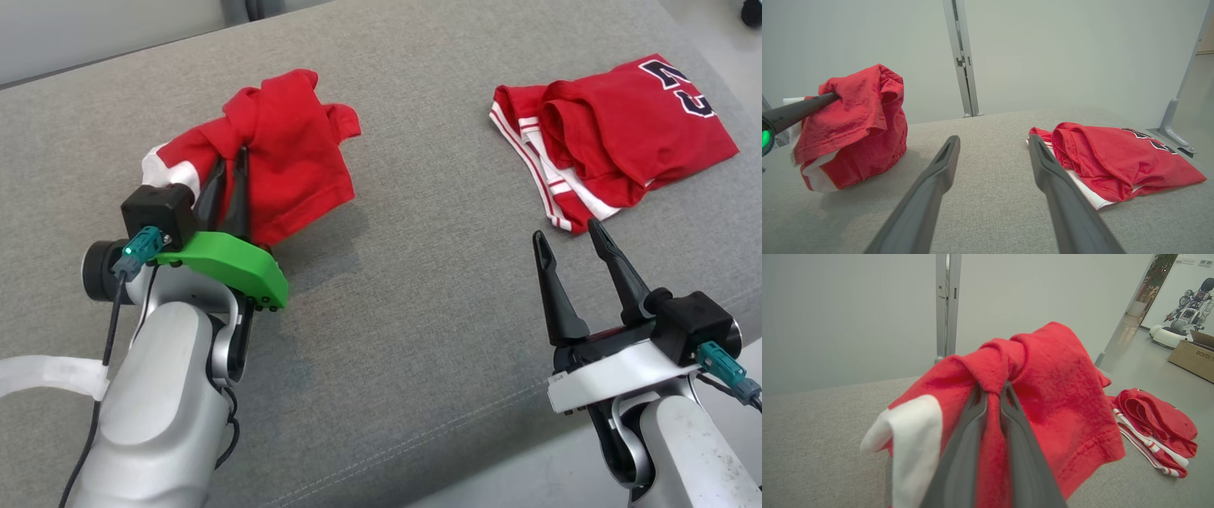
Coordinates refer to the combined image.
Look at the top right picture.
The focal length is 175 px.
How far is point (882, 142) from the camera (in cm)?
27.6
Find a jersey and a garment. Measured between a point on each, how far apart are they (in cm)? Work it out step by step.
Jersey: at (1116, 158), depth ≈ 25.7 cm
Garment: at (857, 117), depth ≈ 21.0 cm
Gap in the image plane ≈ 35.6 cm
Depth gap = 25.7 − 21.0 = 4.7 cm
Straight-line distance = √(gap in the image plane² + depth gap²) = √(35.6² + 4.7²) = 35.9 cm
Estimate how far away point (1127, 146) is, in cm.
26.7
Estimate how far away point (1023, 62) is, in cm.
75.5
